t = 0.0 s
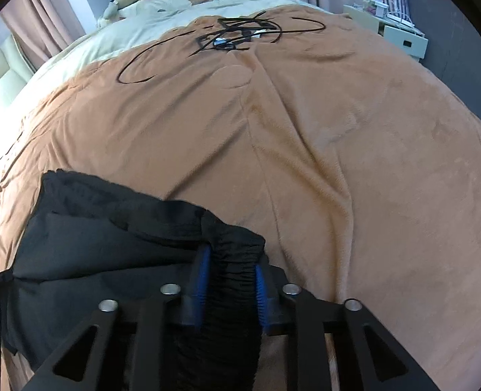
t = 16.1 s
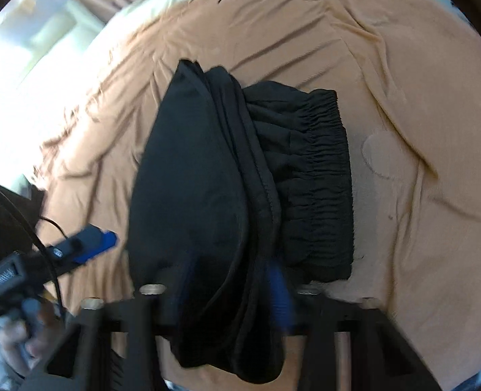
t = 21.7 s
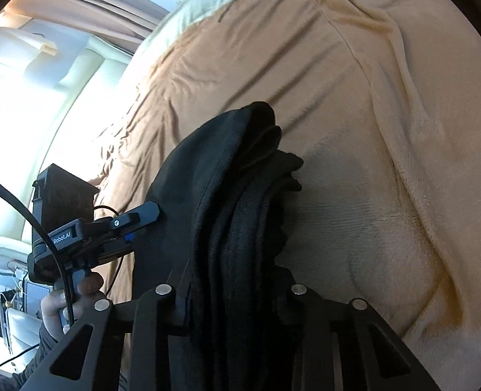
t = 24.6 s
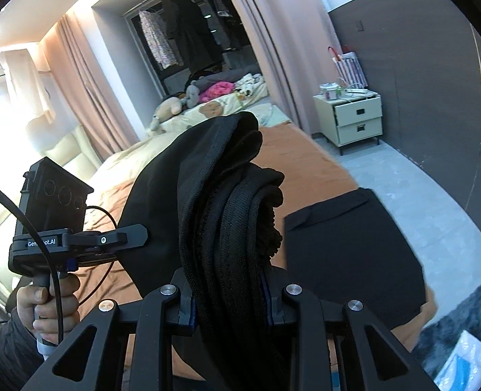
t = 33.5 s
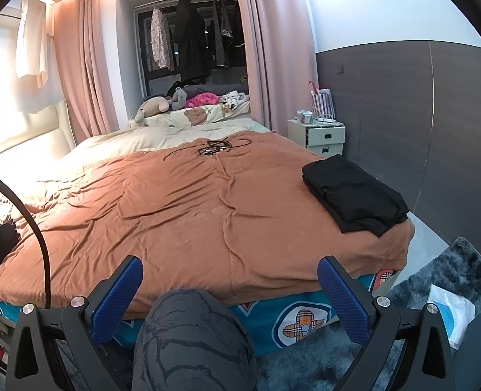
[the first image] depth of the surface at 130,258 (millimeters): 129
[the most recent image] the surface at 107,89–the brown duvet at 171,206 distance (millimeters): 1988
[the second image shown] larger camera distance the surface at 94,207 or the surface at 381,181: surface at 94,207
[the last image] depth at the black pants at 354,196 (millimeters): 494
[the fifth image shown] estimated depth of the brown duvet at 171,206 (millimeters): 598
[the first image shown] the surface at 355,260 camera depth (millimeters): 145
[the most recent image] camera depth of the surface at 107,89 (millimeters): 1722
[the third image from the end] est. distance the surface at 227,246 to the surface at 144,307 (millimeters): 43
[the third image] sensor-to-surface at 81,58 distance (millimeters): 1090
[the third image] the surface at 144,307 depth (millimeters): 63
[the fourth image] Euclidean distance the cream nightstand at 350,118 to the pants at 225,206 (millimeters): 1566
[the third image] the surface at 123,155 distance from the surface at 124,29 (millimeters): 1395
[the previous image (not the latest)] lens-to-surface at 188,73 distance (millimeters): 2253
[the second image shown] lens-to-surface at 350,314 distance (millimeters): 63
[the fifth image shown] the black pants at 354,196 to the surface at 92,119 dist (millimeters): 2403
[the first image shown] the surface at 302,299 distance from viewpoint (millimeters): 74
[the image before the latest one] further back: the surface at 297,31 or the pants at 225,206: surface at 297,31
